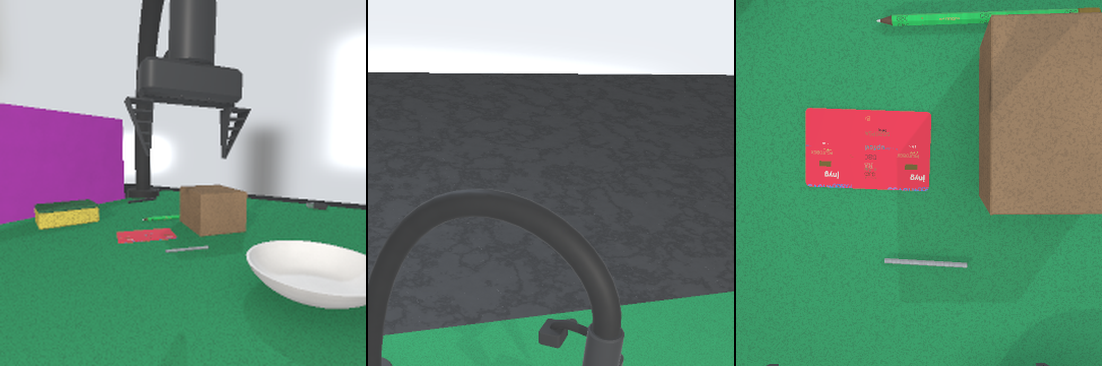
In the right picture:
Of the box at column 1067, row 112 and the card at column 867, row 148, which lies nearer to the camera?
the box
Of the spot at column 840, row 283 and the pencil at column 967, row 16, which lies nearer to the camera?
the pencil at column 967, row 16
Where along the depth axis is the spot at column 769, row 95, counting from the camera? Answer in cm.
24.9 cm
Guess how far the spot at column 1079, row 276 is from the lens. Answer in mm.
247 mm
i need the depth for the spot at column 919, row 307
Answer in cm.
25.8 cm
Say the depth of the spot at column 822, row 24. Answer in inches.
9.5 in
